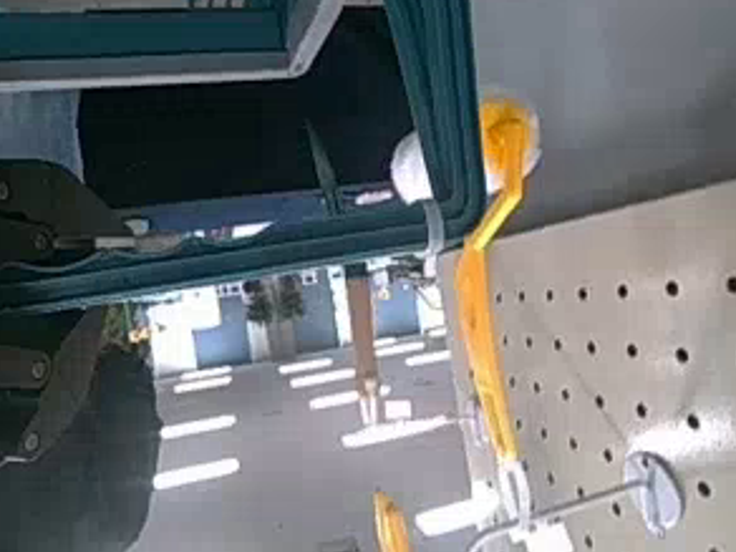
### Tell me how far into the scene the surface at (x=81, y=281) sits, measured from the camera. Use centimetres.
The camera is separated from the surface at (x=81, y=281) by 11.8 centimetres.

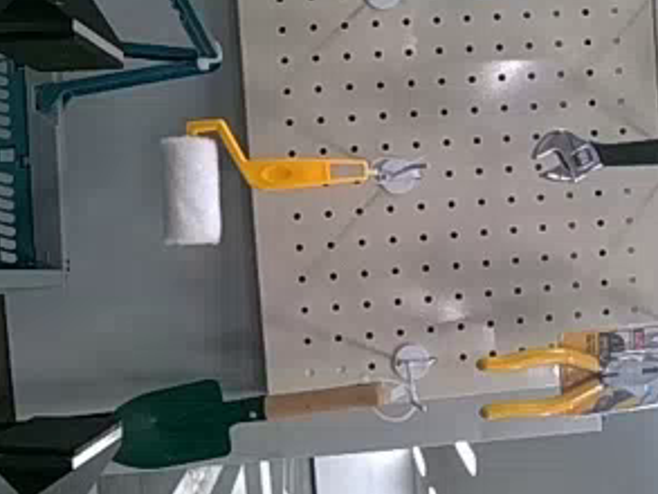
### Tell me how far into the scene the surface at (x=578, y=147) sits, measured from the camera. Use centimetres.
The camera is separated from the surface at (x=578, y=147) by 36.0 centimetres.

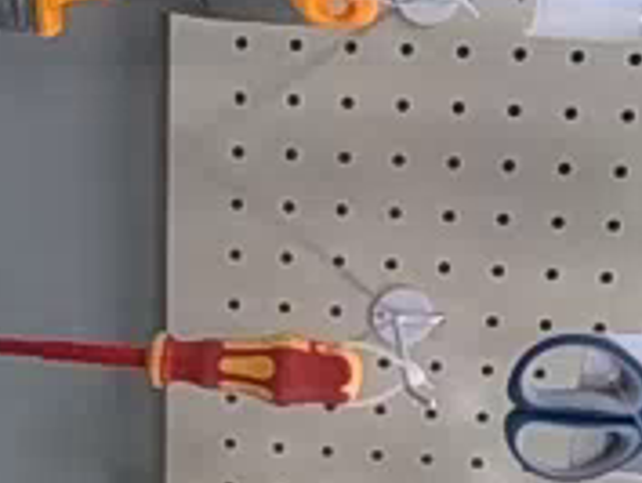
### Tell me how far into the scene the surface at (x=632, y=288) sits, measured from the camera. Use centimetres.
The camera is separated from the surface at (x=632, y=288) by 43.6 centimetres.

